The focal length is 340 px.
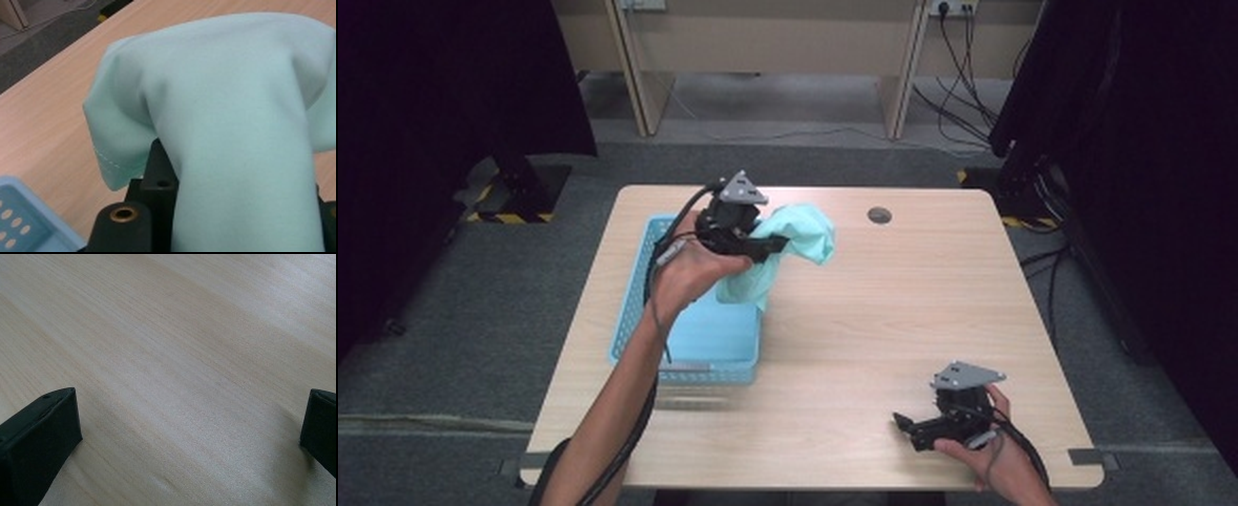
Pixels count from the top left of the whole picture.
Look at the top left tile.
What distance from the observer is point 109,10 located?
5.507ft

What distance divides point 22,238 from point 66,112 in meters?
0.154

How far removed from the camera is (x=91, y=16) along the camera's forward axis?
5.560 ft

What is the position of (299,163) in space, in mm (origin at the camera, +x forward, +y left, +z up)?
(70, -28, -8)

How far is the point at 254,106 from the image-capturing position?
0.244 ft

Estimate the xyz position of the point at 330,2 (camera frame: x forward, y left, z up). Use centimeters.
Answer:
(47.7, -23.6, 17.9)

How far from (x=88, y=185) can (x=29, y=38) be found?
150.3 cm

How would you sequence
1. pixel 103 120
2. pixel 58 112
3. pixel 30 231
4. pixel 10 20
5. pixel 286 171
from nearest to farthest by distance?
pixel 286 171 < pixel 103 120 < pixel 30 231 < pixel 58 112 < pixel 10 20

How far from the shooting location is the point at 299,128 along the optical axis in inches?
2.94

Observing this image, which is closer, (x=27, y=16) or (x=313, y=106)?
(x=313, y=106)

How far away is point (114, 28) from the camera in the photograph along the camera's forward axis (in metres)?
0.484

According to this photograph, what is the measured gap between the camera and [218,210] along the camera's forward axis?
6.9cm

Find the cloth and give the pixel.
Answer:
(232, 136)

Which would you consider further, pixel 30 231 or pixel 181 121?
pixel 30 231

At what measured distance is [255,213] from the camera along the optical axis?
0.065 m

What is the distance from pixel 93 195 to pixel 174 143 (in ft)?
0.856

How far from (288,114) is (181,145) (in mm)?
26

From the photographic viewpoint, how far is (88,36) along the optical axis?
47.7 cm
